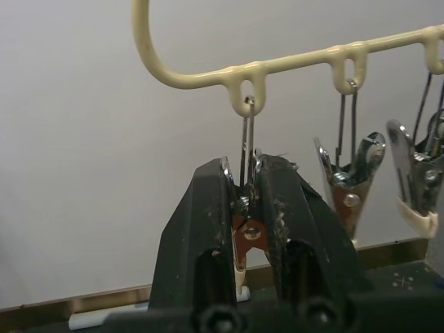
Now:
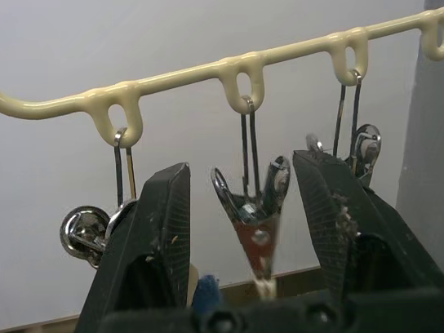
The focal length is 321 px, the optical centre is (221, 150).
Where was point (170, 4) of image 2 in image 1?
out of view
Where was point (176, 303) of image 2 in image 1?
on the gripper
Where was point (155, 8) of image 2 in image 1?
out of view
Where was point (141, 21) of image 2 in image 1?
[186, 12]
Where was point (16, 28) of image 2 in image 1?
[70, 23]
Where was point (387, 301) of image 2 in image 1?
on the gripper
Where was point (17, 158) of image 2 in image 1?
[71, 145]
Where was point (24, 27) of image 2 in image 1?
[77, 21]
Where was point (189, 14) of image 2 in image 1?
[232, 3]
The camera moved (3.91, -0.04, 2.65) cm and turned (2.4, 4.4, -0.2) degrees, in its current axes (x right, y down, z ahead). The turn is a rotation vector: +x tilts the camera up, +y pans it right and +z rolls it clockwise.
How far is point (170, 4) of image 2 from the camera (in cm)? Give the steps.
Match in image 1: out of view, so can't triangulate
Depth ≈ 65.3 cm
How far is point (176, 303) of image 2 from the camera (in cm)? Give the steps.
Match in image 1: it moves with the camera, so can't triangulate
Depth ≈ 7.0 cm
